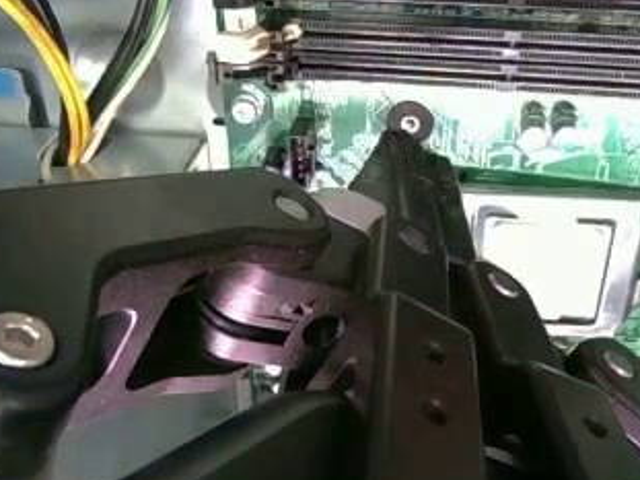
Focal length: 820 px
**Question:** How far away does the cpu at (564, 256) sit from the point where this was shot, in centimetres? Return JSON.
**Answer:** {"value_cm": 21.8}

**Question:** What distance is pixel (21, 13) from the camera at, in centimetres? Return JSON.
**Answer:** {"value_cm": 17.0}

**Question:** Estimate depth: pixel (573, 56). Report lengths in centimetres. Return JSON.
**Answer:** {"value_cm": 19.0}

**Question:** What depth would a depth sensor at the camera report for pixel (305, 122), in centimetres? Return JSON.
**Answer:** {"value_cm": 21.4}

